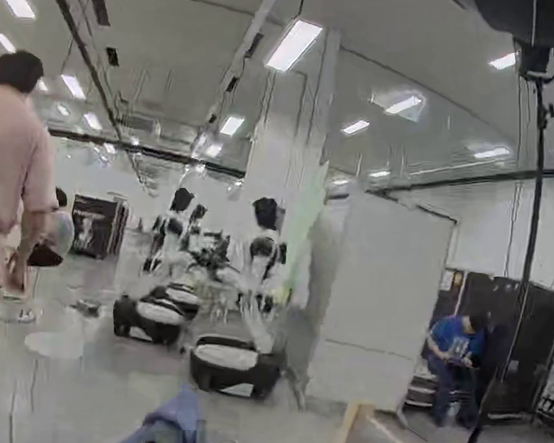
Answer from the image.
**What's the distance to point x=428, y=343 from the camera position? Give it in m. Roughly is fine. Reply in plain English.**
From where the picture was taken, point x=428, y=343 is about 3.57 m away.

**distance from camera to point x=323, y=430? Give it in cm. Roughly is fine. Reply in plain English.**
Along the camera's viewing axis, point x=323, y=430 is 242 cm out.

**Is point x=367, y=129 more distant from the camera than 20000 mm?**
no

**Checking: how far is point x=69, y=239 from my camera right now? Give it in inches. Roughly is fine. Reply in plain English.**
Along the camera's viewing axis, point x=69, y=239 is 145 in out.

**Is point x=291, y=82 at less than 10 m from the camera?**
yes

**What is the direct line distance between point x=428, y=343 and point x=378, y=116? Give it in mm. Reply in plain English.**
A string stretched from point x=428, y=343 to point x=378, y=116 would measure 4701 mm.

